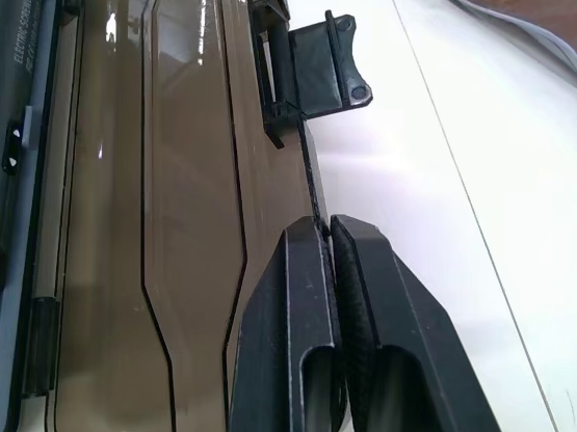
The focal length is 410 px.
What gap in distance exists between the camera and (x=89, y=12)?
175mm

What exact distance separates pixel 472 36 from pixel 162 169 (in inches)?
12.86

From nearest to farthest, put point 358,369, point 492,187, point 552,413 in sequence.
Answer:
point 358,369
point 552,413
point 492,187

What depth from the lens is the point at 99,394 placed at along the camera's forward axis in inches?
5.06

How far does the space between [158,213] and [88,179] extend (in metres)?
0.032

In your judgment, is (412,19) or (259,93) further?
(412,19)

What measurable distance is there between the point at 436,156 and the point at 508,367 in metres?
0.131

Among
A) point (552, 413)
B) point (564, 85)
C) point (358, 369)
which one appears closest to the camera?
point (358, 369)

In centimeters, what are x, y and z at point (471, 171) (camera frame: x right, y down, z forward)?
(12.4, -3.0, 28.4)

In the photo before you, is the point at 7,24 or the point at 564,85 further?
the point at 564,85

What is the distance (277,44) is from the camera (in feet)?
0.408

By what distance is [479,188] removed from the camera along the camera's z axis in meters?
0.280

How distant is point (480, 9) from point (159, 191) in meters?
0.321

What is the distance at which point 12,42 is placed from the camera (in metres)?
0.139

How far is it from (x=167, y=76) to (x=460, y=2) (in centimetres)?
31.9

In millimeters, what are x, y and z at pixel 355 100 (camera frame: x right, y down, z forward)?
(19, -33, 117)

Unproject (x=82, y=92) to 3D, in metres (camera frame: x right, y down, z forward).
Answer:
(-0.083, -0.050, 0.159)

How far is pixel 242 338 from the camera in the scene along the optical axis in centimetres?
6.2

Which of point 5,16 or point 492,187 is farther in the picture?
point 492,187

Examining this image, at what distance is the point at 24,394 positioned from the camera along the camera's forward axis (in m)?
0.117

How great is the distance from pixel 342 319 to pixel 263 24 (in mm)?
98

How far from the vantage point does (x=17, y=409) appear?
0.114 meters

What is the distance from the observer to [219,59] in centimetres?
15.0
